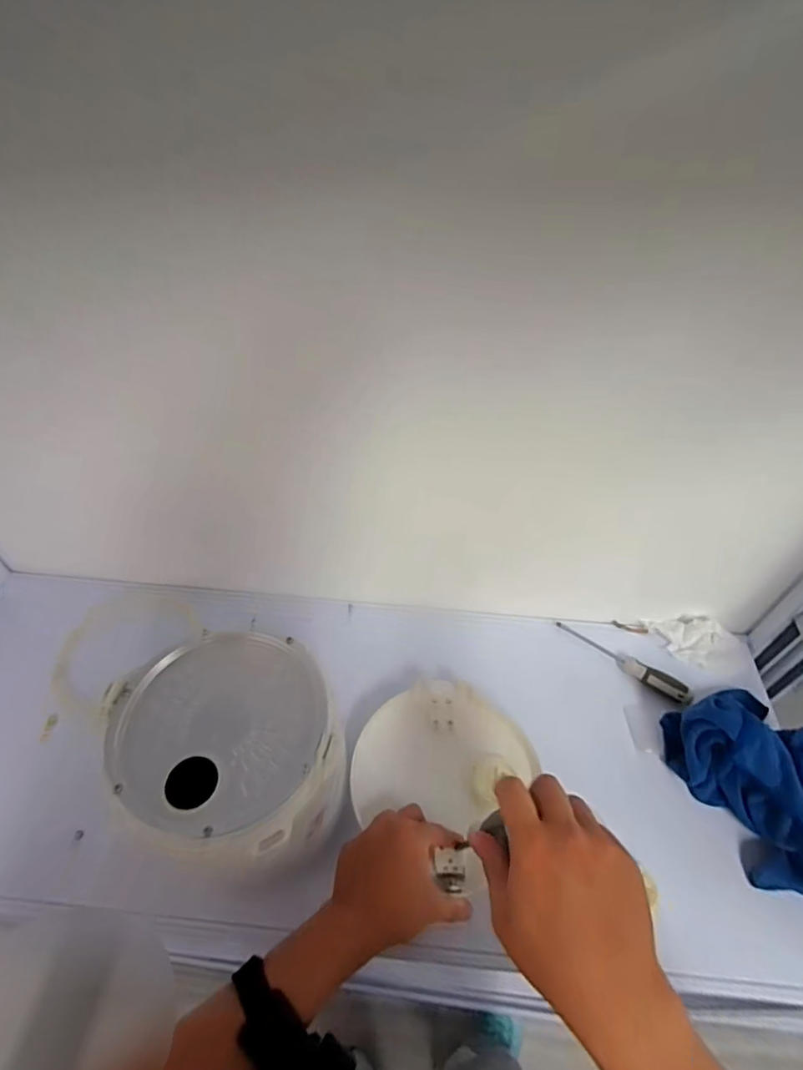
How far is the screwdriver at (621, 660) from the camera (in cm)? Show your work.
Edges: (554, 623), (692, 700)
Real size parallel to the image plane ≈ 21.4 cm
Size in pixels = sqrt((692 - 554)^2 + (700 - 623)^2) = 158 px
Focal length ≈ 530 px
Distance = focal length * real size / size in pixels = 530 * 21.4 / 158 = 71.8 cm
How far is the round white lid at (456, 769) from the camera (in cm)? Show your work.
Edges: (349, 769), (541, 769)
Real size parallel to the image plane ≈ 21.3 cm
Size in pixels = 541 - 349 = 192 px
Distance = focal length * real size / size in pixels = 530 * 21.3 / 192 = 58.8 cm
